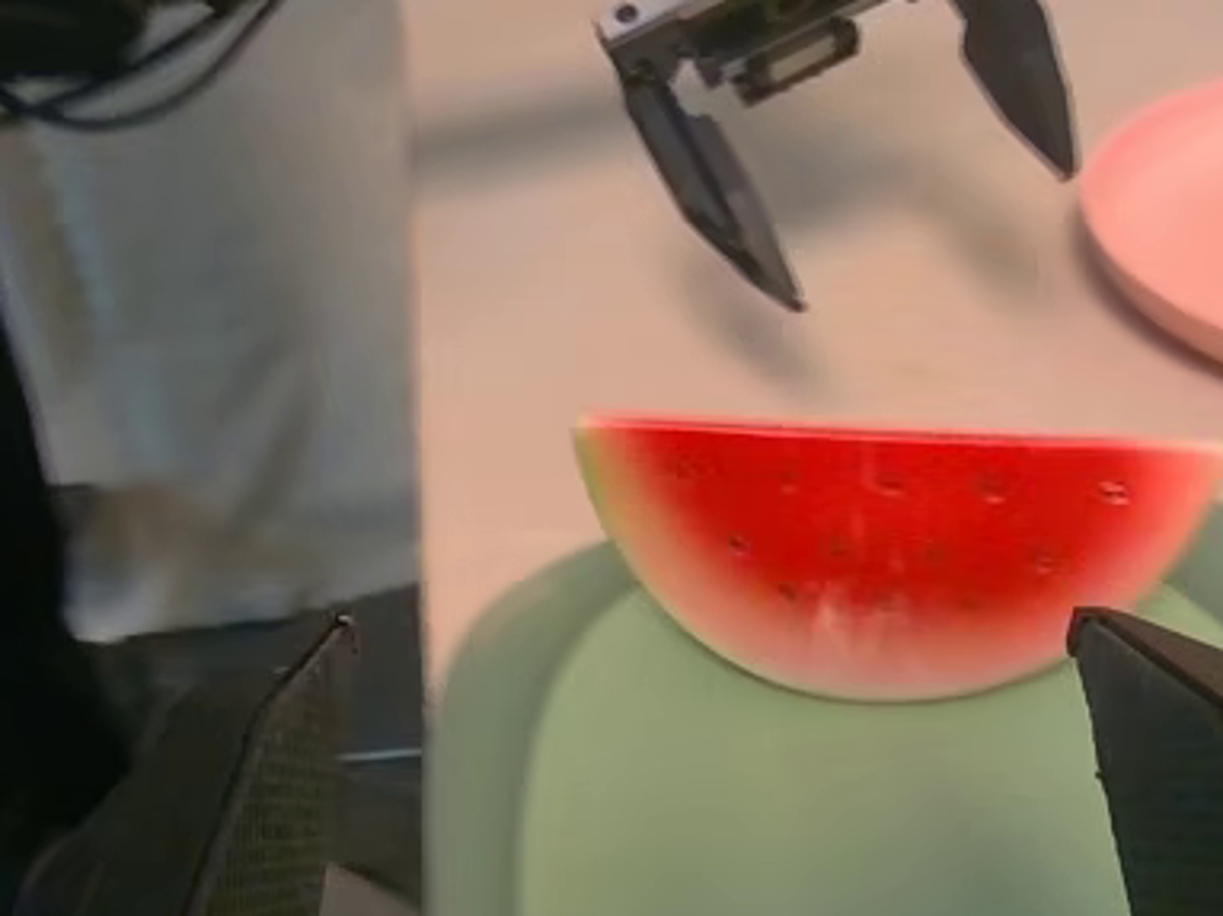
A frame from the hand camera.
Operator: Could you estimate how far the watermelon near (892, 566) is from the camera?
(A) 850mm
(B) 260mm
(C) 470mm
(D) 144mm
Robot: B
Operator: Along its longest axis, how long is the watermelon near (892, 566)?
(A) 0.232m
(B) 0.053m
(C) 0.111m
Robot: C
